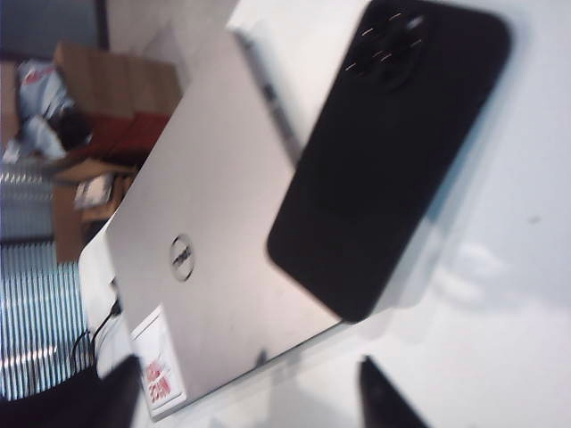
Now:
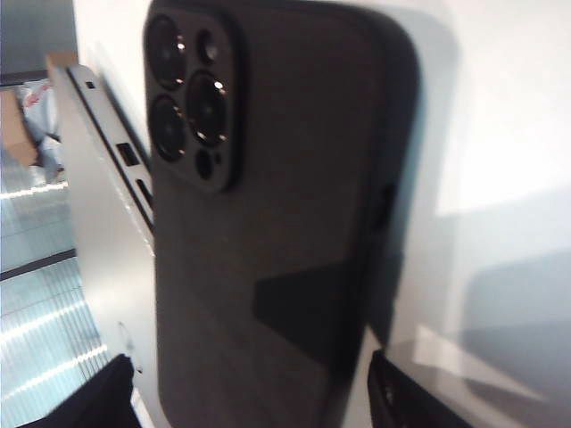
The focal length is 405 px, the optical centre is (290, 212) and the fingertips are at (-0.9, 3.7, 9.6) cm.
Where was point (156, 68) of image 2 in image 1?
[367, 28]
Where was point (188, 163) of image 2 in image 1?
[373, 76]
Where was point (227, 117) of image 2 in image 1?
[415, 54]
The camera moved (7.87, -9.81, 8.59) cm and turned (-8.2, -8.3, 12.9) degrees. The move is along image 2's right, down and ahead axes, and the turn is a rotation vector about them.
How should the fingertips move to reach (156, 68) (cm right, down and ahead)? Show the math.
In image 1: (367, 28)
Lens distortion: small
With the camera's turn undone = (367, 28) rotated by (8.2, 8.3, -12.9) degrees = (383, -76)
Disparity in x = 383 - 156 = 227 px
Pixels from centre = 383 - 290 = 93 px
Depth = (focal length * move right - pixels from centre * move ahead) / disparity = (405 * 7.87 - 93 * 8.59) / 227 = (3187.35 - 798.87) / 227 = 2388.48 / 227 = 10.5 cm
Right of the camera = (x - centre x) * depth / focal length = (156 - 290) * 10.5 / 405 = -3.5 cm
Down from the camera = (y - centre y) * depth / focal length = (68 - 212) * 10.5 / 405 = -3.7 cm
Offset = (right, down, depth) - fingertips = (-3.5, -3.7, 10.5) - (-0.9, 3.7, 9.6) = (-2.6, -7.4, 0.9) cm
Would the fingertips close on that exact spot? no
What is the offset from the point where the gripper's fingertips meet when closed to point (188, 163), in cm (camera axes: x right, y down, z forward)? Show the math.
In image 1: (373, 76)
Lens distortion: small
With the camera's turn undone = (373, 76) rotated by (8.2, 8.3, -12.9) degrees = (400, -23)
Disparity in x = 400 - 188 = 212 px
Pixels from centre = 400 - 290 = 110 px
Depth = (focal length * move right - pixels from centre * move ahead) / disparity = (405 * 7.87 - 110 * 8.59) / 212 = (3187.35 - 944.9) / 212 = 2242.45 / 212 = 10.6 cm
Right of the camera = (x - centre x) * depth / focal length = (188 - 290) * 10.6 / 405 = -2.7 cm
Down from the camera = (y - centre y) * depth / focal length = (163 - 212) * 10.6 / 405 = -1.3 cm
Offset = (right, down, depth) - fingertips = (-2.7, -1.3, 10.6) - (-0.9, 3.7, 9.6) = (-1.8, -5.0, 1.0) cm
Would the fingertips close on that exact spot? no
